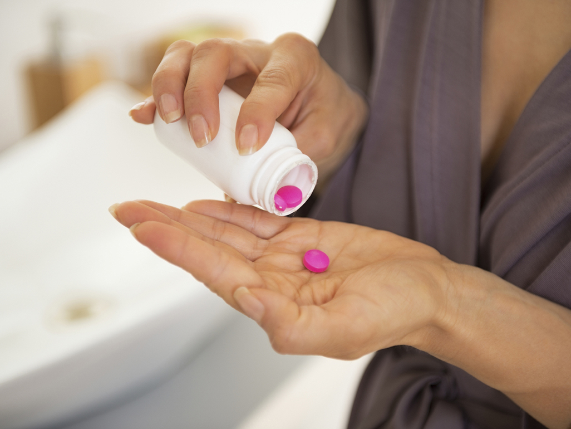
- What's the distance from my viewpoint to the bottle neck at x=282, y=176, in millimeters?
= 302
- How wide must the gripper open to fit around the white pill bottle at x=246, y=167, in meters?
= 0.046
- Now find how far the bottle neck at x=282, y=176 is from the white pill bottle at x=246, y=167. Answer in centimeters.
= 1.8
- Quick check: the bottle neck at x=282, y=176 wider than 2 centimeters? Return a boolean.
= True
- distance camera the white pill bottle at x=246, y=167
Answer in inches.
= 11.6
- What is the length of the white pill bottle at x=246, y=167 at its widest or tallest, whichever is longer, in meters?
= 0.080
